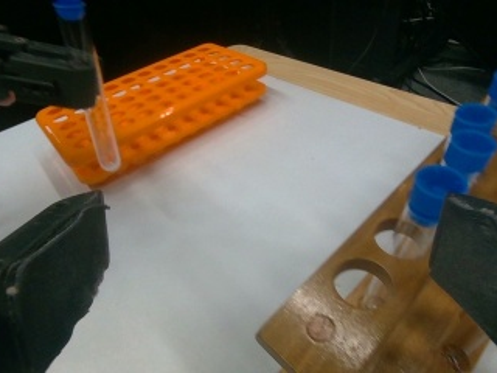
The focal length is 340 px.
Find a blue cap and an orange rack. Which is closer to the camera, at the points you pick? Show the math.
Blue cap: pixel (438, 181), depth ≈ 11.7 cm
Orange rack: pixel (170, 100), depth ≈ 35.3 cm
Depths: 11.7 < 35.3
Closer: blue cap
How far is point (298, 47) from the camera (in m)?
1.50
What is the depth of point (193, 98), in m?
0.35
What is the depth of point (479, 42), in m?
1.46
